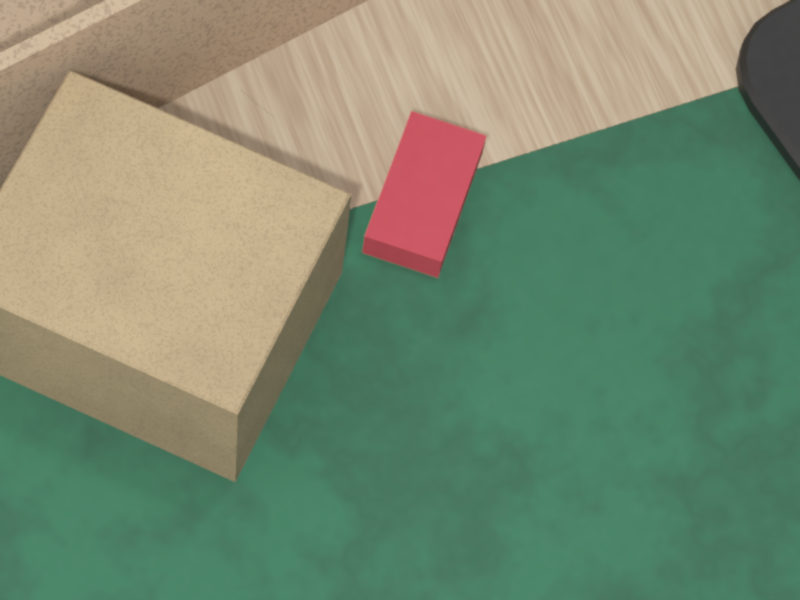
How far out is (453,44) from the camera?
0.854 meters

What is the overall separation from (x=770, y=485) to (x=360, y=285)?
5.67 inches

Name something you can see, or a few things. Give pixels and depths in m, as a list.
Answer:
- box (161,272): 0.749 m

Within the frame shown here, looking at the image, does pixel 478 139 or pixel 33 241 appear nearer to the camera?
pixel 33 241

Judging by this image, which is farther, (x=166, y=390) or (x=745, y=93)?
(x=745, y=93)

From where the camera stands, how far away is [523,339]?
815 millimetres

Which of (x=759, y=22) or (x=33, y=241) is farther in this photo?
(x=759, y=22)

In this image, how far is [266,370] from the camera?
75.1cm

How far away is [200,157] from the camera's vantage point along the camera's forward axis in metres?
0.764

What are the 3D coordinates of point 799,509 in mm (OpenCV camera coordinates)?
(125, 65, 799)

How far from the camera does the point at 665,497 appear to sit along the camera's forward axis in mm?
797

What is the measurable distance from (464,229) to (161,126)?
11.4 cm

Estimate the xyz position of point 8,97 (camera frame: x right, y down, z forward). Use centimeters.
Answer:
(-11.8, -6.1, 77.2)

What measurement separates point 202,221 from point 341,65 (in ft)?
0.374

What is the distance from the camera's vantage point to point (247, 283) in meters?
0.749

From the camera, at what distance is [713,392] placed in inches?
31.97

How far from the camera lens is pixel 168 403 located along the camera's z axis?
0.751m

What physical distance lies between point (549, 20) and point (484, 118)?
4.4cm
